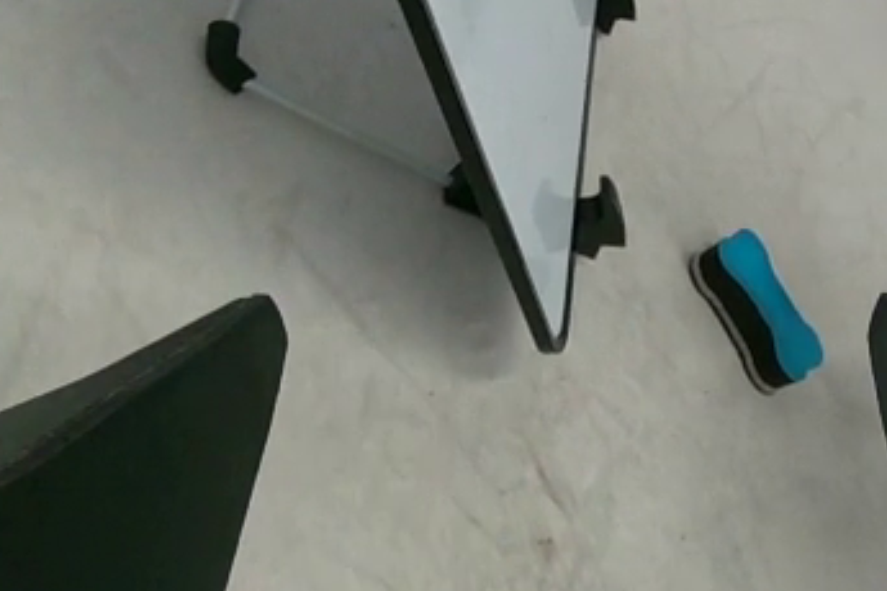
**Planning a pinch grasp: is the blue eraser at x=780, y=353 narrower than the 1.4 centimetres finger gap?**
no

